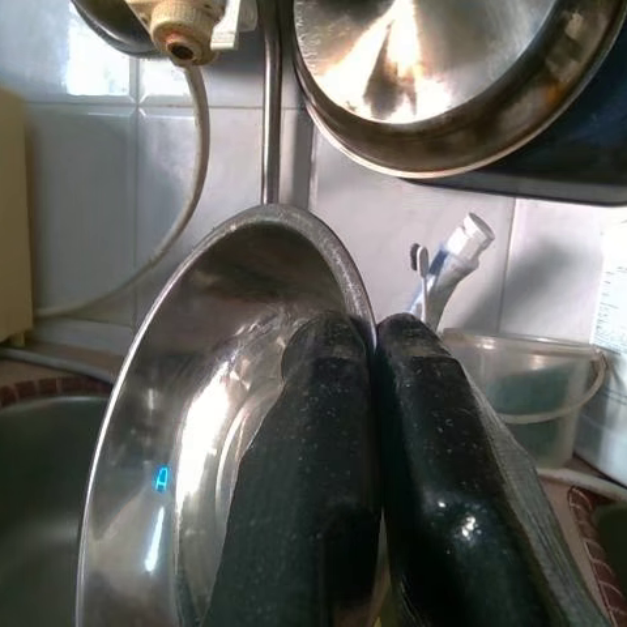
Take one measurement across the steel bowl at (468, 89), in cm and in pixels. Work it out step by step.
Actual size ≈ 21.3 cm
Opposite edges: (303, 89), (580, 89)
Size in pixels = 580 - 303 = 277 px
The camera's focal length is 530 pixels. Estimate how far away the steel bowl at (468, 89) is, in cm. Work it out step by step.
Distance from the camera = focal length * actual size / size in pixels = 530 * 21.3 / 277 = 40.8 cm
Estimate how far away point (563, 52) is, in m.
0.354
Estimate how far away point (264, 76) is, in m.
0.465
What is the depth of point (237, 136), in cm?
51.1
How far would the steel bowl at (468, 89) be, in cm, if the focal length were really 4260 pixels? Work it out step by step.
Distance from the camera = focal length * actual size / size in pixels = 4260 * 21.3 / 277 = 327.6 cm
